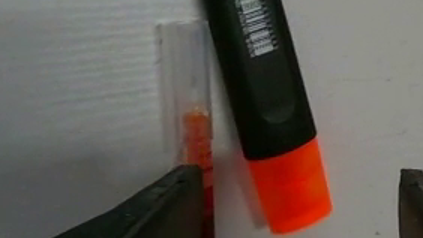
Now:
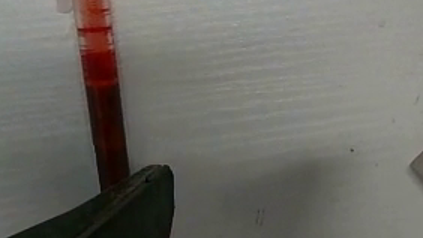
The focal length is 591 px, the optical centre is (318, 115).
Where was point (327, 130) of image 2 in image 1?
[361, 220]
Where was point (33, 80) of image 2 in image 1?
hidden
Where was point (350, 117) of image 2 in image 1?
[377, 208]
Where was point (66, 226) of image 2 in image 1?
on the gripper
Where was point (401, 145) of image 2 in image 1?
hidden
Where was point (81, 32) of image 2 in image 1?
hidden
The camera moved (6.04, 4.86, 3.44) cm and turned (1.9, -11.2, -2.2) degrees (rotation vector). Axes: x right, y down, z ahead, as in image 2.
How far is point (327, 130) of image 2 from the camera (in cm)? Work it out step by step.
In image 1: (361, 220)
Lens distortion: small
Without the rotation = (361, 220) rotated by (-1.9, 11.2, 2.2) degrees = (476, 248)
Shift in x = 476 - 327 = 149 px
Pixels from centre = 476 - 318 = 158 px
Depth = (focal length · move right - pixels from centre · move ahead) / shift = (591 · 6.04 - 158 · 3.44) / 149 = (3569.64 - 543.52) / 149 = 3026.12 / 149 = 20.3 cm
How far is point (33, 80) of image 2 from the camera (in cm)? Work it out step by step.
In image 1: hidden, so can't triangulate
Depth by eye ≈ 17.1 cm
